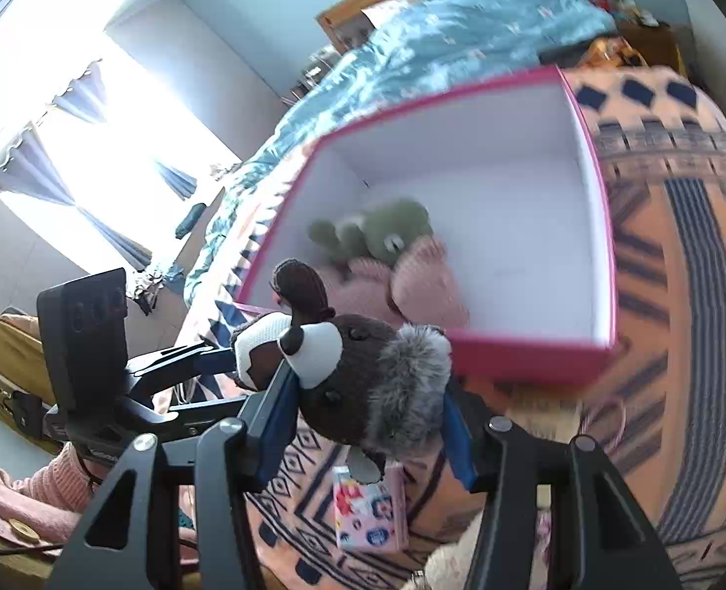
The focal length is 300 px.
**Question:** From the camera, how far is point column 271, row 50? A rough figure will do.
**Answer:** 74 in

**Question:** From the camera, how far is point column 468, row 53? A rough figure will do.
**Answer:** 28 in

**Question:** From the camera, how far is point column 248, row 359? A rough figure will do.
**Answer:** 5 in

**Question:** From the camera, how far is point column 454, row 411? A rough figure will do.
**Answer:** 3 in

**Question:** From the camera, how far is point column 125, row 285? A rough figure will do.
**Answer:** 7 in

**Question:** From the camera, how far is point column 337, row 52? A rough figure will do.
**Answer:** 69 in

